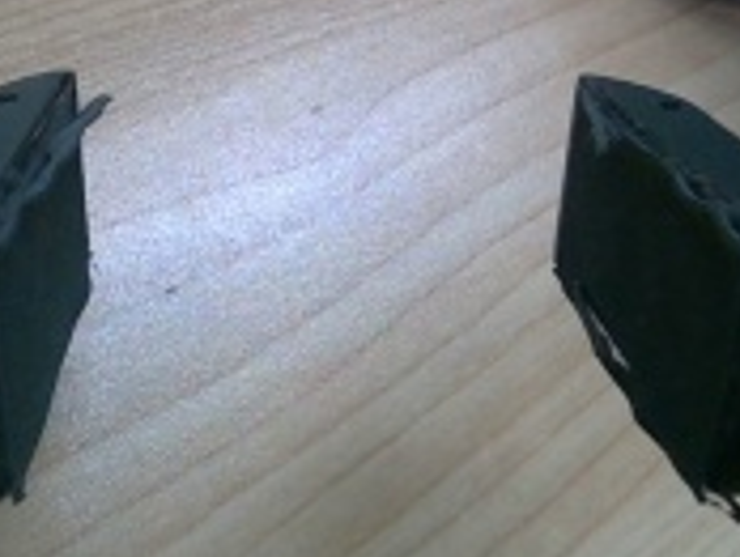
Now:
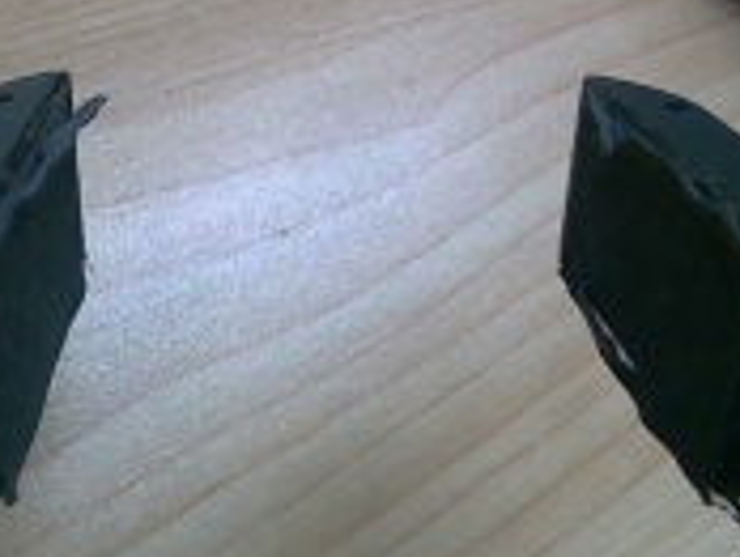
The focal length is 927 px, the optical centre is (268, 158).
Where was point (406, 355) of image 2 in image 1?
[320, 416]
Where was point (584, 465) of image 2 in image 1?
[526, 531]
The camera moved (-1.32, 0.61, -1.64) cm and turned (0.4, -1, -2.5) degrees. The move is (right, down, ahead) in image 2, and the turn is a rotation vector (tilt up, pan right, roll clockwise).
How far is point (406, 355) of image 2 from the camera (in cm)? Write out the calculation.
Same point in image 1: (320, 416)
Lens distortion: small
Corrected for the turn = (320, 416) rotated by (-0.4, 1, 2.5) degrees = (325, 426)
Shift in x = 325 − 406 = -81 px
Pixels from centre = 325 − 268 = 57 px
Depth = (focal length × move right − pixels from centre × move ahead) / shift = (927 × (-1.32) − 57 × (-1.64)) / (-81) = (-1223.64 − (-93.48)) / (-81) = -1130.16 / (-81) = 14.0 cm
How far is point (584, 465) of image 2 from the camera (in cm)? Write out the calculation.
Same point in image 1: (526, 531)
Lens distortion: small
Corrected for the turn = (526, 531) rotated by (-0.4, 1, 2.5) degrees = (527, 552)
Shift in y = 552 − 465 = 87 px
Pixels from centre = 552 − 158 = 394 px
Depth = (focal length × move down − pixels from centre × move ahead) / shift = (927 × 0.61 − 394 × (-1.64)) / 87 = (565.47 − (-646.16)) / 87 = 1211.63 / 87 = 13.9 cm
